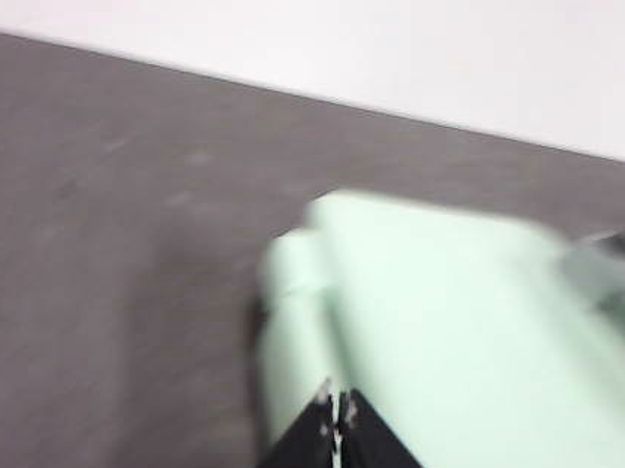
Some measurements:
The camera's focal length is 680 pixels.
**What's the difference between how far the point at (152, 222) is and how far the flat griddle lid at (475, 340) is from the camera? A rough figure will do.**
0.16 m

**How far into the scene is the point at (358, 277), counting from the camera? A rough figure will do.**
0.32 m

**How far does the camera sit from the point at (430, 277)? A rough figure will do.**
0.34 m

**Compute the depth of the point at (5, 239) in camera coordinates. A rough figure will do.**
0.41 m

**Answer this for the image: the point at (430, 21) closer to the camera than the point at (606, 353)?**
No

